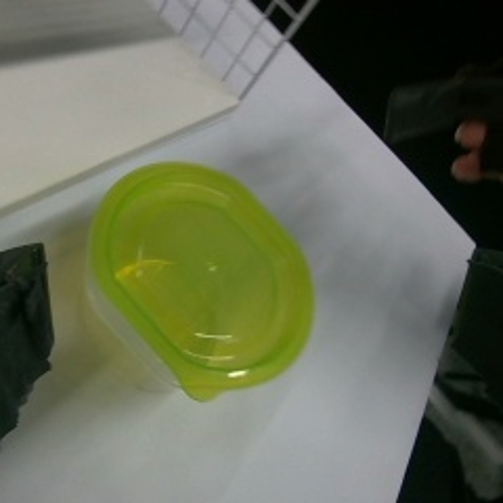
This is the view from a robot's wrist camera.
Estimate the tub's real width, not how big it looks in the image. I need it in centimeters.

About 10.1 cm.

